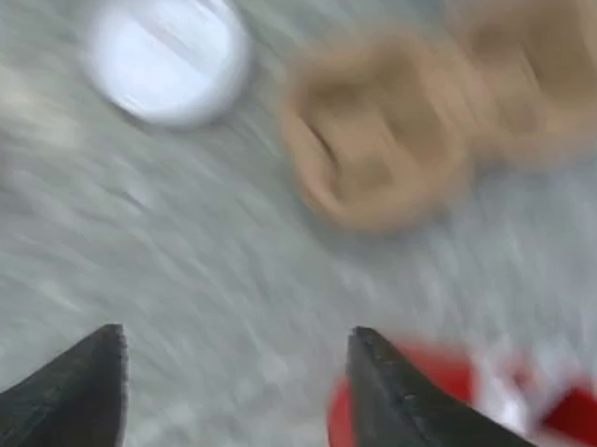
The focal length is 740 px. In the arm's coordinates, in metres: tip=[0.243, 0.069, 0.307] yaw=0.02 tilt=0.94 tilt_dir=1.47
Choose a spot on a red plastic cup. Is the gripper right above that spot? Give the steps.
Red plastic cup: pixel (586, 418)
Spot straight below the gripper: (179, 303)
Offset right in the picture ≈ 0.189 m
Offset up in the picture ≈ -0.052 m
Picture right, in the arm's axes = (cos(yaw), sin(yaw)) = (cos(0.02), sin(0.02)) = (1.000, 0.020)
Picture up, in the arm's axes = (-sin(yaw), cos(yaw)) = (-0.020, 1.000)
Move = offset right × picture right + offset up × picture up = 0.189 × (1.000, 0.020) + (-0.052) × (-0.020, 1.000) = (0.190, -0.048) m
New position = tip + move = (0.243, 0.069) + (0.190, -0.048) = (0.433, 0.021) m
Length of the move = √(0.190² + (-0.048)²) = 0.196 m
Lined up (within 0.02 m)? 0.196 ≥ 0.02, so no
